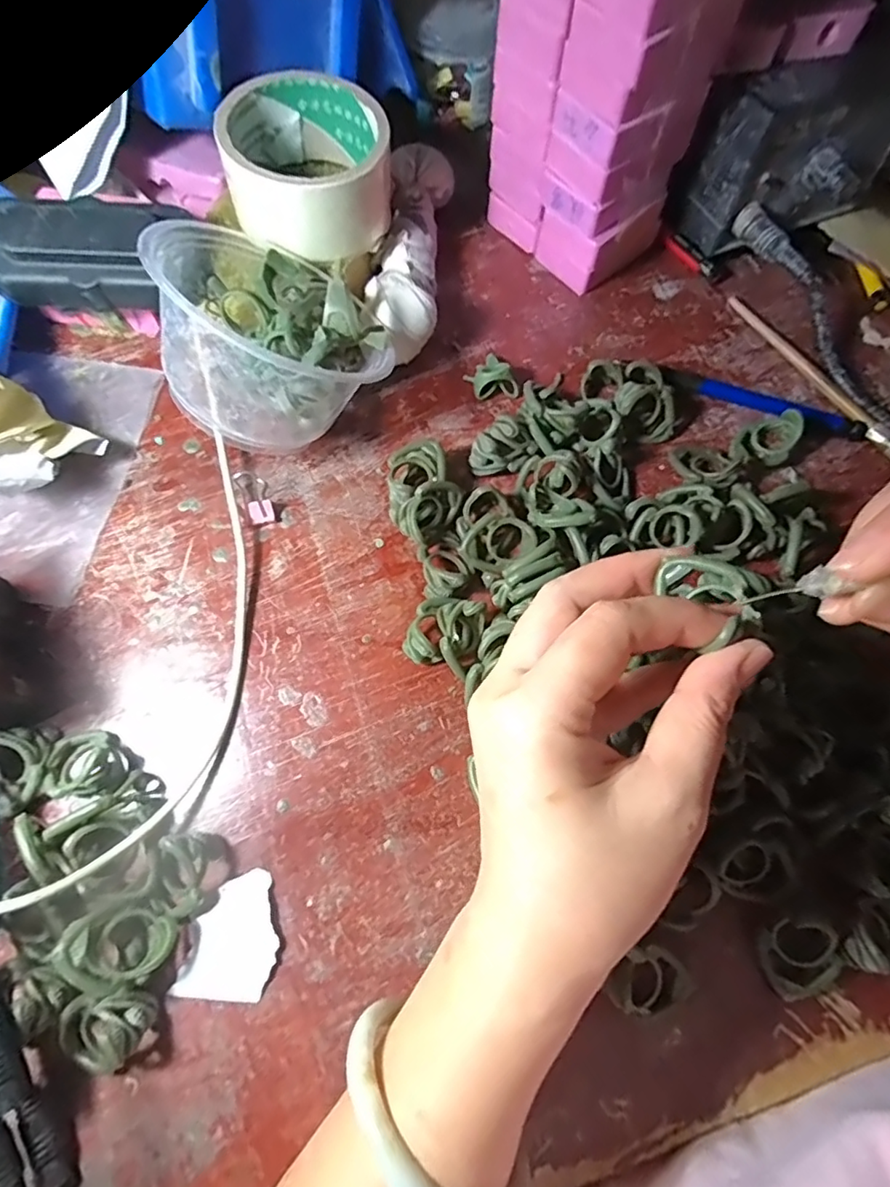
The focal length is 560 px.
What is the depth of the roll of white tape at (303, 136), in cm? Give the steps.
Edge pixels: (314, 71), (315, 264)
Real span ≈ 10.5 cm
Apparent span = sqrt((315 - 314)^2 + (264 - 71)^2) = 193 px
Distance = focal length * real span / apparent span = 560 * 10.5 / 193 = 30.5 cm
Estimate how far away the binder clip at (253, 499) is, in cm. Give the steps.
Edge pixels: (244, 471), (265, 526)
Real span ≈ 3.1 cm
Apparent span = sqrt((265 - 244)^2 + (526 - 471)^2) = 59 px
Distance = focal length * real span / apparent span = 560 * 3.1 / 59 = 29.4 cm
